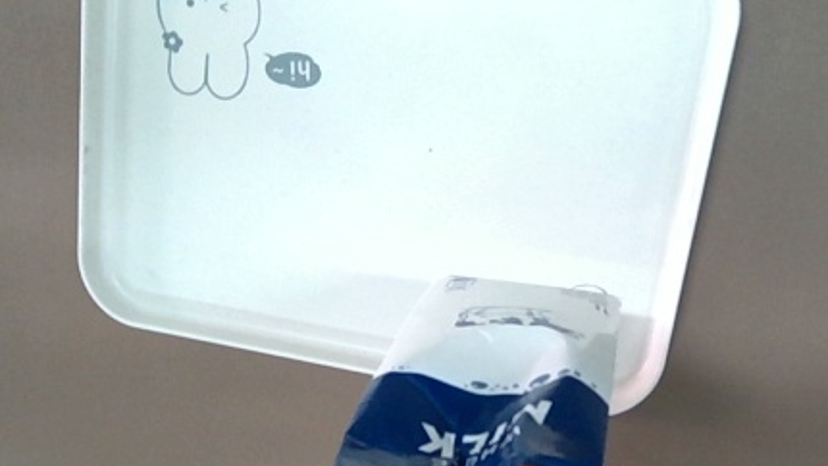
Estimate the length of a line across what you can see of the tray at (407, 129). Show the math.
Physical span ≈ 31.9 cm
Edges: (82, 85), (706, 181)
Span in pixels = √((706 - 82)² + (181 - 85)²) = 631 px
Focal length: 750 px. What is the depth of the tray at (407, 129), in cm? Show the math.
Depth = focal length × physical span / span in pixels = 750 × 31.9 / 631 = 37.9 cm
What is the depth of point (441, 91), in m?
0.360
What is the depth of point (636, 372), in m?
0.372
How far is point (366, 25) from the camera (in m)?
0.359
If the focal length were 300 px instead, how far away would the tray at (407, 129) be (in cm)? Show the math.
Depth = focal length × physical span / span in pixels = 300 × 31.9 / 631 = 15.2 cm
